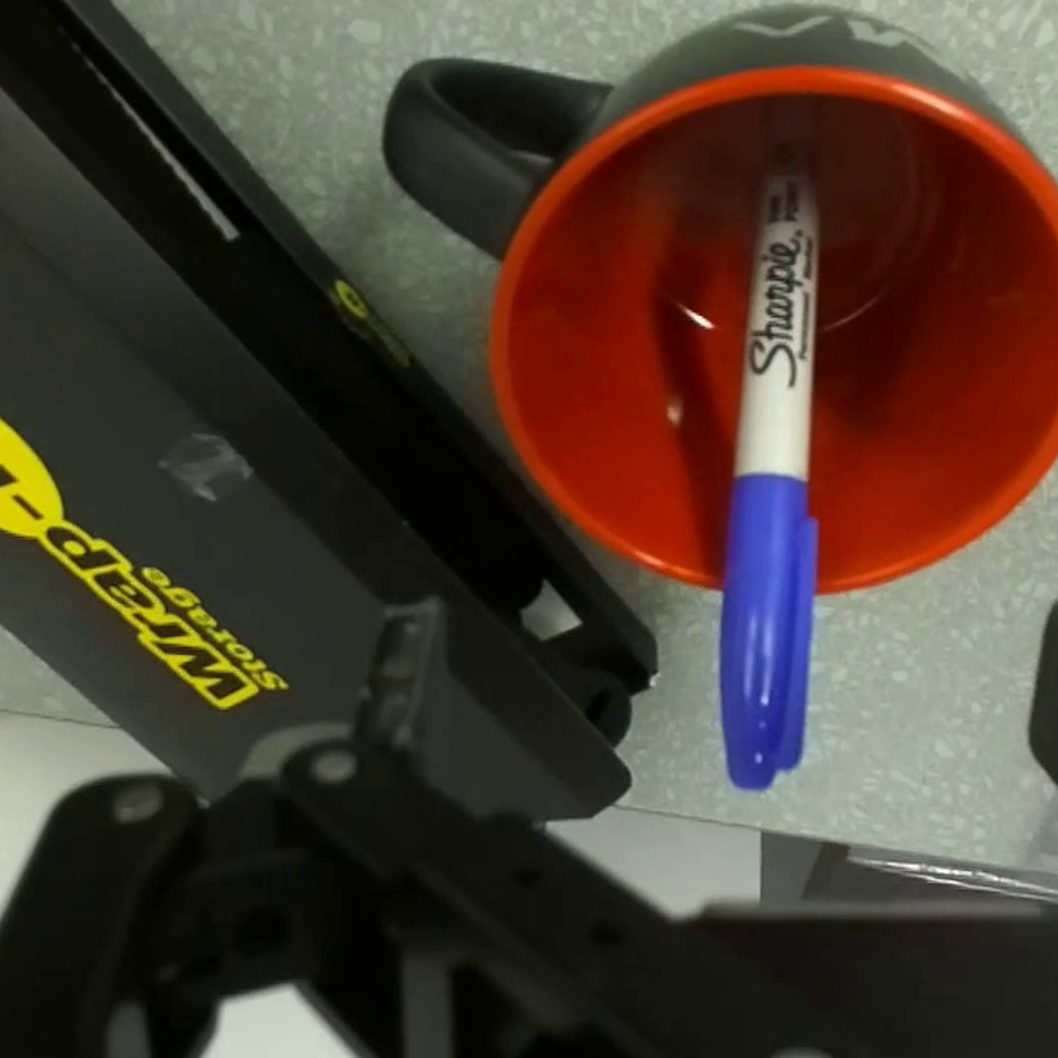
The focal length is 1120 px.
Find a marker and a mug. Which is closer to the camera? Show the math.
Marker: pixel (768, 534), depth ≈ 18.4 cm
Mug: pixel (598, 388), depth ≈ 21.2 cm
Depths: 18.4 < 21.2
Closer to the camera: marker
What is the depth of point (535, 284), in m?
0.183
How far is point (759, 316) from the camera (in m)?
0.196
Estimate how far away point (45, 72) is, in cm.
23.4
